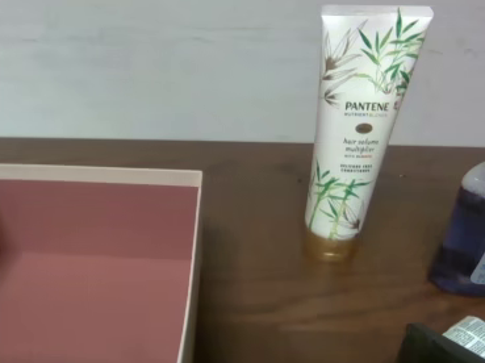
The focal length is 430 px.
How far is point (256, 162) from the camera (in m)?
0.557
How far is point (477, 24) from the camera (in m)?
0.516
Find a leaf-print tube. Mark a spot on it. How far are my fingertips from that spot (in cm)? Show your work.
Where the fingertips would meet: pixel (185, 356), depth: about 9.5 cm
Leaf-print tube: pixel (372, 34), depth: about 29.8 cm
Forward = object depth - fingertip depth = 29.8 - 9.5 = 20.3 cm
Right of the fingertips: about 13.1 cm
Down from the fingertips: about -15.0 cm
Total distance = sqrt(forward^2 + right^2 + down^2) = sqrt(20.3^2 + 13.1^2 + (-15.0)^2) = 28.4 cm
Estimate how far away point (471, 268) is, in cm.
32.6
